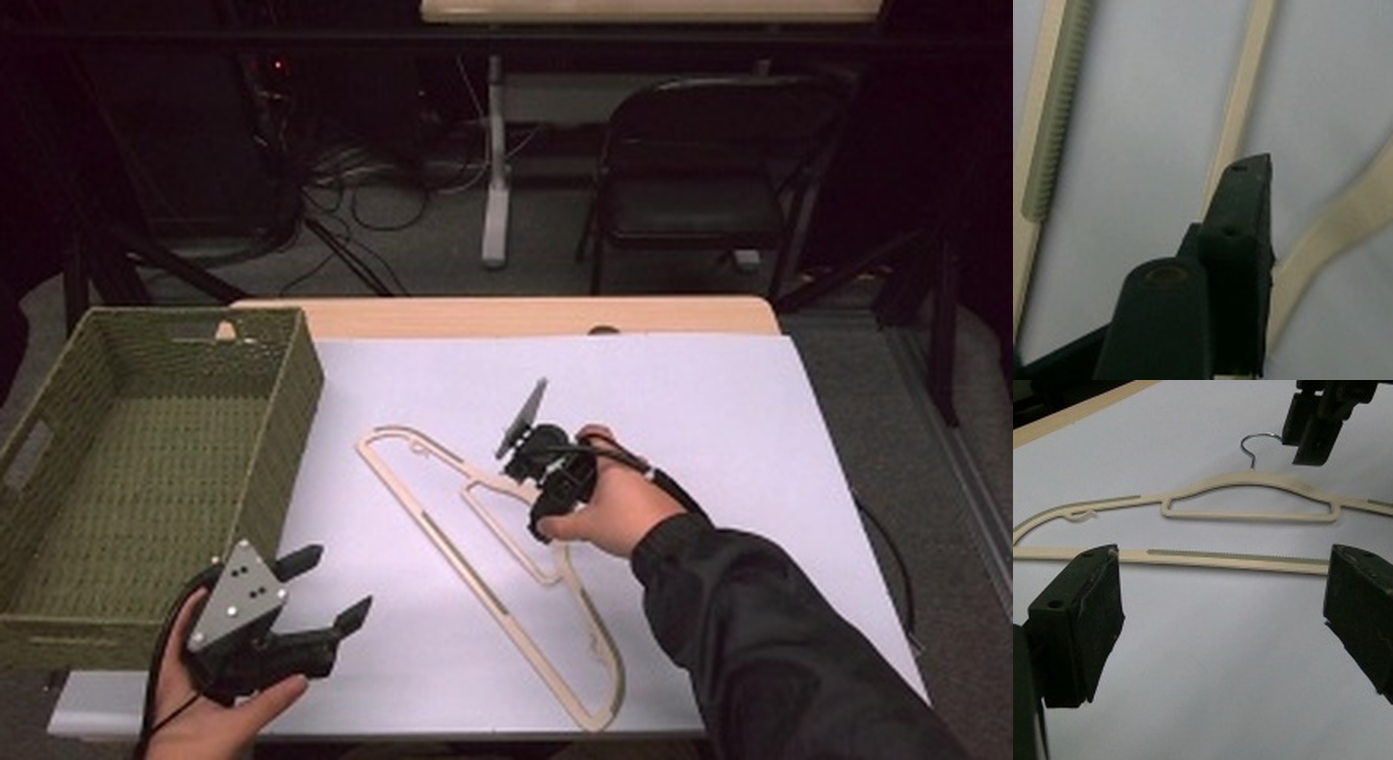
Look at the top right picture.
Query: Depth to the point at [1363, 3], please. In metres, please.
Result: 0.137
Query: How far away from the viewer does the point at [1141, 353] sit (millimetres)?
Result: 60
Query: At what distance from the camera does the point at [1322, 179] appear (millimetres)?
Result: 147
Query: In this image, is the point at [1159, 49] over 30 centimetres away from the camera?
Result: no
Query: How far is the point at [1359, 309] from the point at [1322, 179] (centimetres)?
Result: 4.2
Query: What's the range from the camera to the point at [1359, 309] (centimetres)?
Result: 15.0
